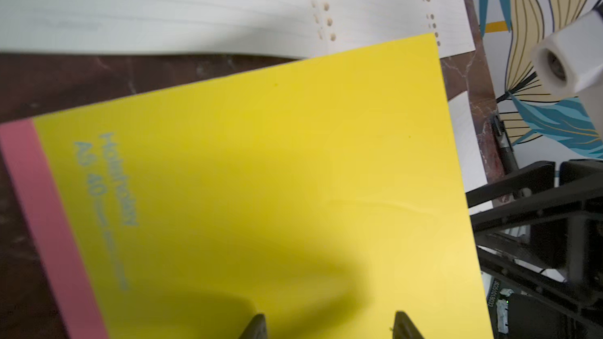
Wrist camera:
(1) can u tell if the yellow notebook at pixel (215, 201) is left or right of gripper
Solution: left
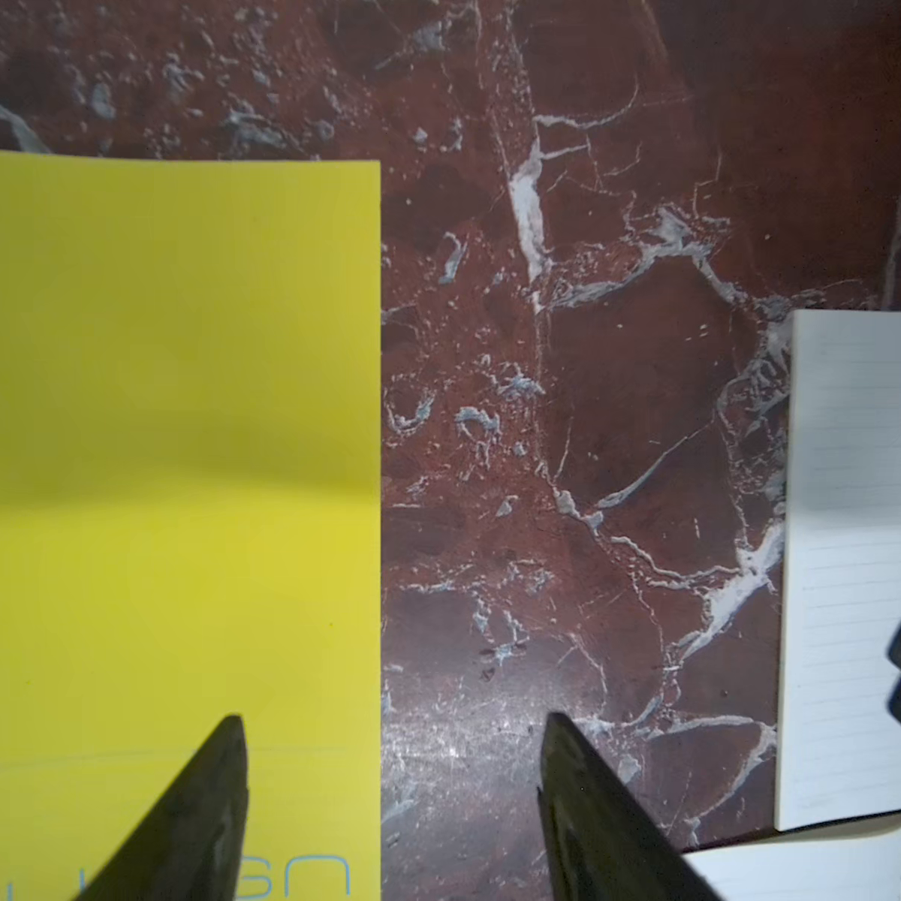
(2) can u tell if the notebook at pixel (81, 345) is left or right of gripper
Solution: left
